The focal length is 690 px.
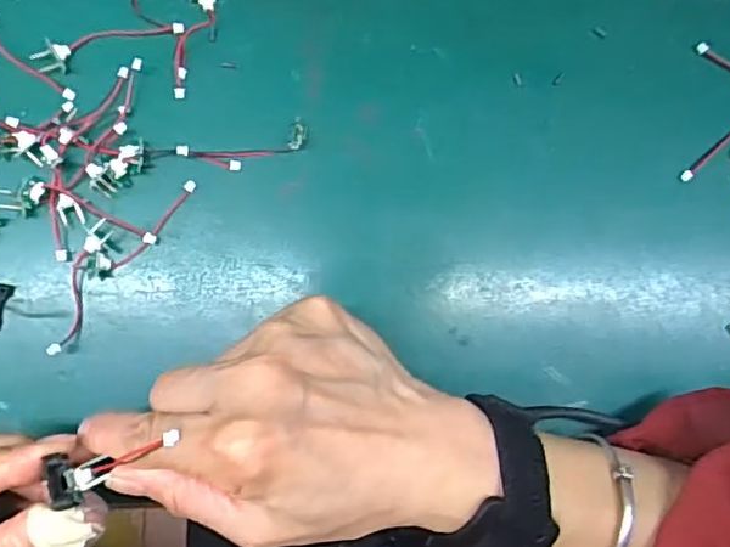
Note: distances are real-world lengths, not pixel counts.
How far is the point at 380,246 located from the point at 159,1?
0.152 m

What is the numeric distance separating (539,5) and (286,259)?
172mm

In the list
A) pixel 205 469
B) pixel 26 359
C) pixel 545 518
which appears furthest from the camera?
pixel 26 359

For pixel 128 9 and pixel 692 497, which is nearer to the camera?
pixel 692 497

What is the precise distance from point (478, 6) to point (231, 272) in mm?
173

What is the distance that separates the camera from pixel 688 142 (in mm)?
335

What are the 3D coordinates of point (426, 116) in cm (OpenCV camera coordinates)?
(2.9, -7.5, 32.6)

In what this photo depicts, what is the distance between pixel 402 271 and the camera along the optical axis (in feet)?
1.063

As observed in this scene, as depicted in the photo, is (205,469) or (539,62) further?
(539,62)

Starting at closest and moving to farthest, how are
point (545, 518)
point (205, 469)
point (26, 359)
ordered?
point (205, 469)
point (545, 518)
point (26, 359)

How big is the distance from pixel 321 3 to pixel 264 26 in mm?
29

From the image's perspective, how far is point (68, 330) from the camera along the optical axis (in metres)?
0.308

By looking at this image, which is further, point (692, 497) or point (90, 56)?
point (90, 56)

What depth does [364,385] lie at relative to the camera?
246 mm

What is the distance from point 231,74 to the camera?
1.046ft

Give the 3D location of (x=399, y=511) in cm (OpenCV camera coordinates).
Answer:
(1.2, 8.3, 24.0)

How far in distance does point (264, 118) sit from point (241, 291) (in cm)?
8.1

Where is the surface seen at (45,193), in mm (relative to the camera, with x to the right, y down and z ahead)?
(-141, -35, 304)

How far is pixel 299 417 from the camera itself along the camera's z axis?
0.222 metres

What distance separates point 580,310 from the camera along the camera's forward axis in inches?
12.88

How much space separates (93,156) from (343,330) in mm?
145

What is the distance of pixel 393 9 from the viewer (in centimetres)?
32.6

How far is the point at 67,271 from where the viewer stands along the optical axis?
309mm
